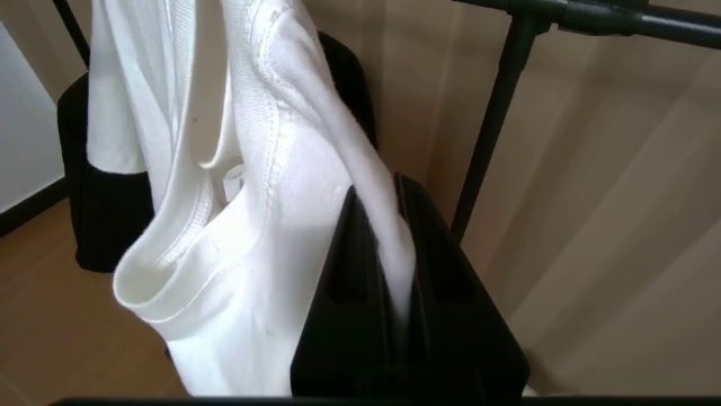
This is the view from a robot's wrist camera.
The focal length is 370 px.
<question>What is the depth value of pixel (684,69) (mm)?</question>
<answer>476 millimetres</answer>
<question>Find the distance between pixel (598,377) and the camera. Answer in mm.</question>
<answer>1017 millimetres</answer>
<question>distance pixel (523,156) and pixel (598,377)
Answer in mm.</question>
<answer>763 millimetres</answer>
<question>From the camera's point of view, is pixel (38,371) or pixel (523,156) farther away?</question>
<answer>Pixel (38,371)</answer>
<question>Camera-wise, pixel (28,301) or pixel (437,147), which is closer?</question>
<answer>Pixel (437,147)</answer>
<question>Estimate, in the real 3D scene, the distance from pixel (28,301) to pixel (437,147). Answer in mm.</question>
<answer>1543 millimetres</answer>
<question>How far apart are pixel (38,371) and pixel (131,321) in real space, point to point (mm)?</question>
<answer>289 millimetres</answer>
<question>What's the camera depth reading for pixel (131,321) (mm)?</question>
<answer>1265 millimetres</answer>
